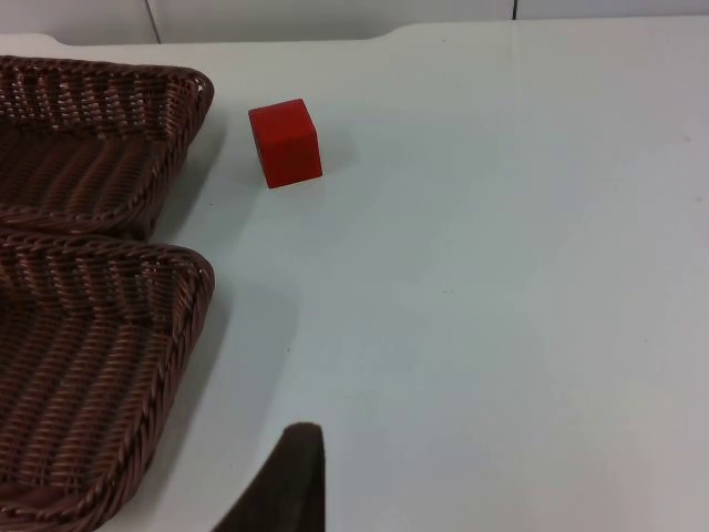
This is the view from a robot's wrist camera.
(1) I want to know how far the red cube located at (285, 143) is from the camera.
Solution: 0.553 m
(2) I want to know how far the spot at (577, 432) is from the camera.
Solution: 0.415 m
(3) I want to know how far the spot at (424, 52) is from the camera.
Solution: 0.701 m
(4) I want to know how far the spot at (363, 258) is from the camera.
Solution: 0.522 m
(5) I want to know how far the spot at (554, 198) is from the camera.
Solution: 0.548 m
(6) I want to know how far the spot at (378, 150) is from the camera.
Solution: 0.606 m
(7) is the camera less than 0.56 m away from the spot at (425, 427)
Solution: Yes
